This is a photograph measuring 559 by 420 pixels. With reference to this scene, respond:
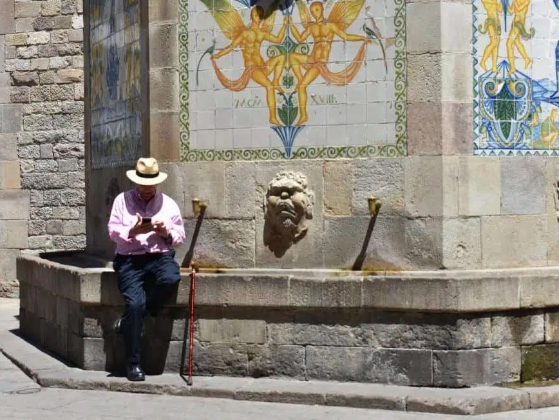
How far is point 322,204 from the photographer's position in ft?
30.7

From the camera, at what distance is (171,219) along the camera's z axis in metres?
9.41

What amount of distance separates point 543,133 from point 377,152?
4.43 feet

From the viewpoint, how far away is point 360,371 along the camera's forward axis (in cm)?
892

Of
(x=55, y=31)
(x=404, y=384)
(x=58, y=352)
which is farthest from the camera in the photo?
(x=55, y=31)

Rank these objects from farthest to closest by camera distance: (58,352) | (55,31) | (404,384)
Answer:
(55,31)
(58,352)
(404,384)

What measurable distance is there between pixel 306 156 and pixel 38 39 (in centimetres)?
858

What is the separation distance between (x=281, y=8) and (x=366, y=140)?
50.3 inches

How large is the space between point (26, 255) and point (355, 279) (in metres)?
4.48

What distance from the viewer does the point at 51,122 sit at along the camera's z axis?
17.0 meters

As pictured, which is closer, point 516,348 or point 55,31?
point 516,348

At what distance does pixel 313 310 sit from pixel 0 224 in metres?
9.07

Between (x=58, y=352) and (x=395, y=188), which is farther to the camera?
(x=58, y=352)

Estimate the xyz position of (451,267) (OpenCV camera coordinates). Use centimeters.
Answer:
(131, 43, 903)

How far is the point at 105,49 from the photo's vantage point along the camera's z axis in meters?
11.3

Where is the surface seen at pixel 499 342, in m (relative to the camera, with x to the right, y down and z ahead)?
(1.62, 0.98, 8.79)

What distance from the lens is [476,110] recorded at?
9.20m

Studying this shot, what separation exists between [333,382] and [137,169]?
7.48 feet

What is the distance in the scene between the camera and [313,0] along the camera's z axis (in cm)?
944

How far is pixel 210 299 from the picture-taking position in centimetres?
922

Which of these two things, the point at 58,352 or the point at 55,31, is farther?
the point at 55,31

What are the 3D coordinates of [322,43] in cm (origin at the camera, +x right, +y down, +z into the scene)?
(34, -132, 942)

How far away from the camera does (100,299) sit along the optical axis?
31.7ft
